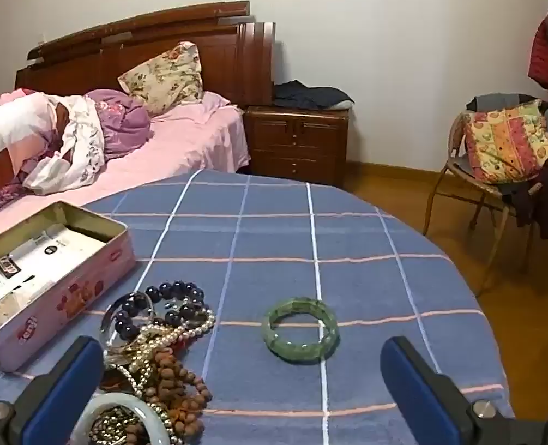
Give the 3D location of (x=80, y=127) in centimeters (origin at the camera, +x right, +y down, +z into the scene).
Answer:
(-66.3, -34.4, 99.7)

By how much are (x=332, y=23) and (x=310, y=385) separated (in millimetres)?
1953

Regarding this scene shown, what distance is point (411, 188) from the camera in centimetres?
194.1

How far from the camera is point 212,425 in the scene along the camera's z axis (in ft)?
0.639

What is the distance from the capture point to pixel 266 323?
0.264 meters

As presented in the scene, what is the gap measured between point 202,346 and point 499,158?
1291mm

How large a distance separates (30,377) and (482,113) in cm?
163.6

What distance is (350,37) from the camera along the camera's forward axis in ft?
5.570

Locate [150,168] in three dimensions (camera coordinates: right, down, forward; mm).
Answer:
(-395, -178, 1019)

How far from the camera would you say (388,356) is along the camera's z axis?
101 millimetres

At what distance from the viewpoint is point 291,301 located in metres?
0.289

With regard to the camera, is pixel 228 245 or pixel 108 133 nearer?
pixel 228 245

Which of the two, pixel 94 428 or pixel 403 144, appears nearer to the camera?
pixel 94 428

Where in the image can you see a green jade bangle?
[302,327]

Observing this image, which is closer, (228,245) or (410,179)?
(228,245)

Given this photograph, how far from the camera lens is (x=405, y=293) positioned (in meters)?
0.305

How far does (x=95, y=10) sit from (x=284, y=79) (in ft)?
4.705

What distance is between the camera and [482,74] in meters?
1.625
